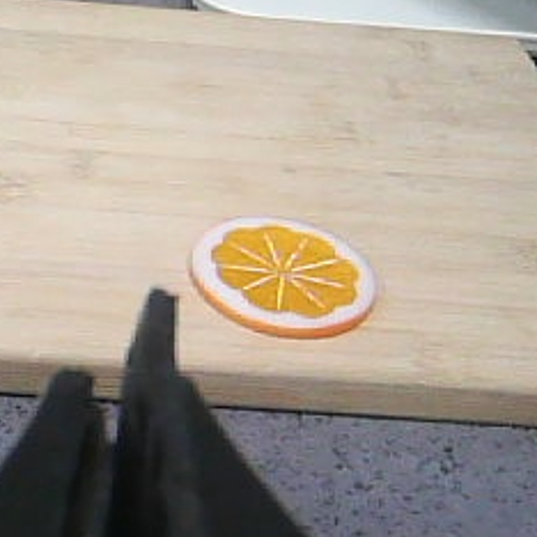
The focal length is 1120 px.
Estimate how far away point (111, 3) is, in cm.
55.8
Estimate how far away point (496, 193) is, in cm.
41.1
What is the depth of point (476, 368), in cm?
33.1
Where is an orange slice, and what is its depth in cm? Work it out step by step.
Pixel: (285, 278)
Endpoints: (191, 254), (374, 299)
Size in pixels = √((374 - 191)² + (299 - 254)²) = 188 px
Physical size ≈ 5.8 cm
Distance = focal length × physical size / size in pixels = 1120 × 5.8 / 188 = 34.6 cm
